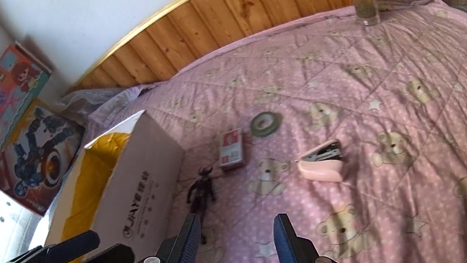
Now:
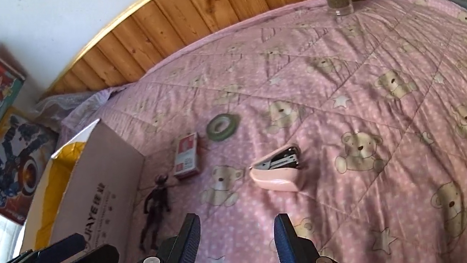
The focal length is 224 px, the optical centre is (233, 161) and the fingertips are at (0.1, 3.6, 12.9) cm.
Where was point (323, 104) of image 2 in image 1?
[358, 106]
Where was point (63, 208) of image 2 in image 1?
[108, 193]
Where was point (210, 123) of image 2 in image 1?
[253, 120]
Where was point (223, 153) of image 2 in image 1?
[268, 147]
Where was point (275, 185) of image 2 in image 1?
[320, 176]
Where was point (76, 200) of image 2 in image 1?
[121, 186]
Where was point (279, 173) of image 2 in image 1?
[326, 164]
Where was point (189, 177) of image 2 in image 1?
[235, 168]
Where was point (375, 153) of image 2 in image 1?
[405, 150]
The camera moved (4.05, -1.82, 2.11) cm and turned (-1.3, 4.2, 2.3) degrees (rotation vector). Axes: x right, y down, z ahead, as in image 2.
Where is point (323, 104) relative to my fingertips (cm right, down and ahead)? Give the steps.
In image 1: (358, 106)
Lens distortion: too large to triangulate
Estimated depth ≈ 28.1 cm
Right of the camera ≈ 12.2 cm
Down from the camera ≈ -7.8 cm
From the fingertips = (right, down, depth) − fingertips = (12.2, -7.8, 28.1) − (0.1, 3.6, 12.9) = (12.1, -11.4, 15.2) cm
If I closed now, would that point be between the fingertips? no
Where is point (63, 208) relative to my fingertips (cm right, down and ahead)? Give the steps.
In image 1: (108, 193)
Lens distortion: too large to triangulate
Estimated depth ≈ 21.8 cm
Right of the camera ≈ -21.4 cm
Down from the camera ≈ 5.9 cm
From the fingertips = (right, down, depth) − fingertips = (-21.4, 5.9, 21.8) − (0.1, 3.6, 12.9) = (-21.5, 2.3, 8.9) cm
If I closed now, would that point be between the fingertips? no
